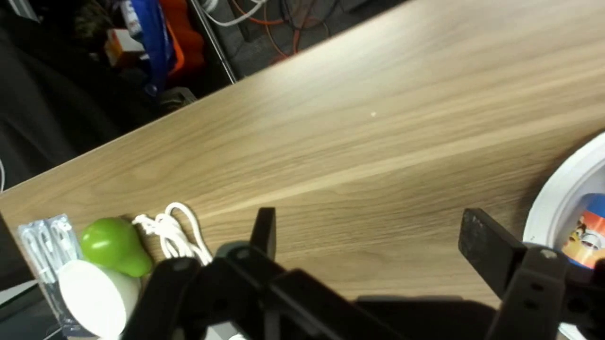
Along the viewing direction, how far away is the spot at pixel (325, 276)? 38.8 cm.
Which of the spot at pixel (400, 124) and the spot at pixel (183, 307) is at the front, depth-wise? The spot at pixel (183, 307).
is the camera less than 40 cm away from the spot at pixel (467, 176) Yep.
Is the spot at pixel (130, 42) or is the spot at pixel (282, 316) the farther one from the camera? The spot at pixel (130, 42).
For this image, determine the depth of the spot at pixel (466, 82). 28.0 cm.
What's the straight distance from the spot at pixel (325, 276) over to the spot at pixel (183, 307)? 31.3 cm.
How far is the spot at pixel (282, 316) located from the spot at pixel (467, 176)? 25.8 cm.
